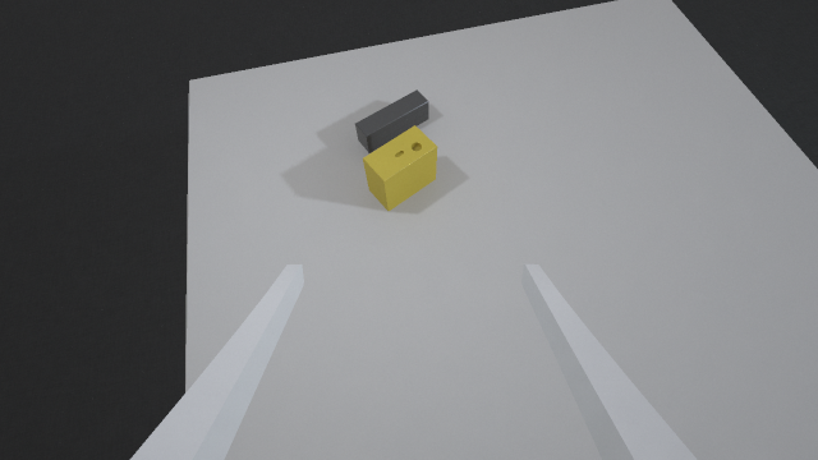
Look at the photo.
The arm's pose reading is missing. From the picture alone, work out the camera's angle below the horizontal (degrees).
62

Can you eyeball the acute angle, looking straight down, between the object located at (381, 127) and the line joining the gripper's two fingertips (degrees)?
36

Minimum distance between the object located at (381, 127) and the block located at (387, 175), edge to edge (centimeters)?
4

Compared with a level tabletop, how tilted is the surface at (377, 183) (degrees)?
89

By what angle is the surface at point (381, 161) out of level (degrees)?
0

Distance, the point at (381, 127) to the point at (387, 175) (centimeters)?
9

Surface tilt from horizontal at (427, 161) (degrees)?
89

